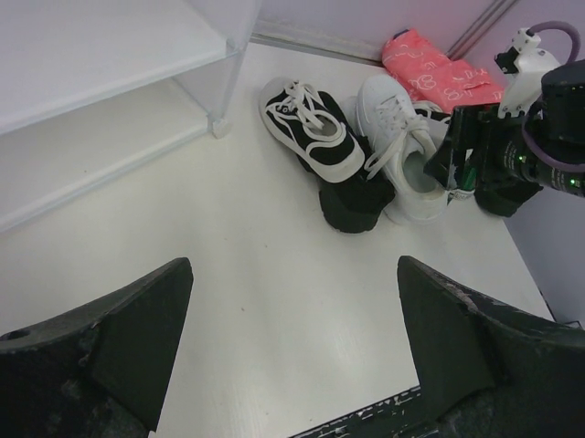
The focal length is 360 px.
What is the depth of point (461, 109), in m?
0.391
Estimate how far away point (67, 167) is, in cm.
45.9
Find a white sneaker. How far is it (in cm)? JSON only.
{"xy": [382, 116], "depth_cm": 58.1}
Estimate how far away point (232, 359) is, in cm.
44.5
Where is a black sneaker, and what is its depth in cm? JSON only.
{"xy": [302, 116], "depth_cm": 55.0}
